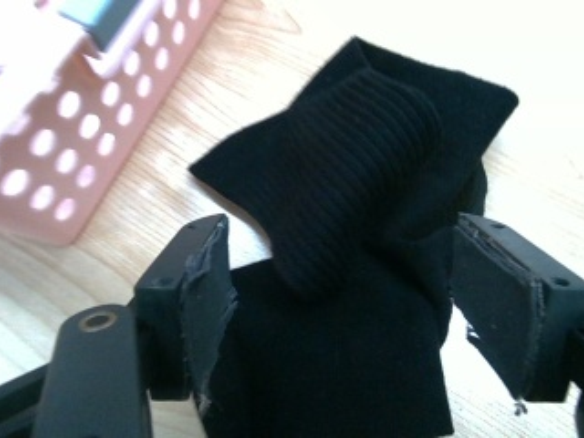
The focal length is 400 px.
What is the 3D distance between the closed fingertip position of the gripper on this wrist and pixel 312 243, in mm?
43

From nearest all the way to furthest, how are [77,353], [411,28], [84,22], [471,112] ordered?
1. [77,353]
2. [84,22]
3. [471,112]
4. [411,28]

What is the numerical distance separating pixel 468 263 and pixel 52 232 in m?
0.15

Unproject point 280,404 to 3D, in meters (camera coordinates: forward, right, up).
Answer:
(0.151, -0.004, -0.071)

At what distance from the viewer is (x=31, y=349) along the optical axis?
165 millimetres

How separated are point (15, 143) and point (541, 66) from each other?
9.18 inches

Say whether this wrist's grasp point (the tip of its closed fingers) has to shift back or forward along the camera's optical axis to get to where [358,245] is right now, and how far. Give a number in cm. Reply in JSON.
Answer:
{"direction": "forward", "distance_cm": 4.9}

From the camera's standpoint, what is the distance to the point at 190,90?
0.20 meters

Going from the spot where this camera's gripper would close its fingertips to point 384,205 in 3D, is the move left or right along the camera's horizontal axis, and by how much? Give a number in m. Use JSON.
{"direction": "right", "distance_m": 0.024}

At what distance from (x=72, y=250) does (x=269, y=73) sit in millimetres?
123

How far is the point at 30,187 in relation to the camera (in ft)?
0.43

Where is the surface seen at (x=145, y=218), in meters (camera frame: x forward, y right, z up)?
(0.179, -0.065, 0.000)

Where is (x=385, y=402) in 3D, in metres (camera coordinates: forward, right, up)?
(0.147, 0.035, -0.069)

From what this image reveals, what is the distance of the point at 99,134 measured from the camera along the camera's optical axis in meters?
0.15

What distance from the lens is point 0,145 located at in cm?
11.3

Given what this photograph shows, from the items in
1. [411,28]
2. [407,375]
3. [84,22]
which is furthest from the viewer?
[411,28]

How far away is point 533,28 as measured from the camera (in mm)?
207

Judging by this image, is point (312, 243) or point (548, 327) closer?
point (548, 327)

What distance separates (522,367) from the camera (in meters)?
0.07

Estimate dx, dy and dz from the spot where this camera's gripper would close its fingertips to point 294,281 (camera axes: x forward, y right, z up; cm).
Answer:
(4.6, -1.2, -1.9)

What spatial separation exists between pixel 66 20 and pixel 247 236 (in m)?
0.10

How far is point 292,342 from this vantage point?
15.7 cm

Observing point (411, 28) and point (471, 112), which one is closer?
point (471, 112)

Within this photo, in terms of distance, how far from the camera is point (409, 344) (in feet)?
0.49

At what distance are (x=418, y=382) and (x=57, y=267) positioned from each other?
0.15 metres

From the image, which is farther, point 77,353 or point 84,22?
point 84,22
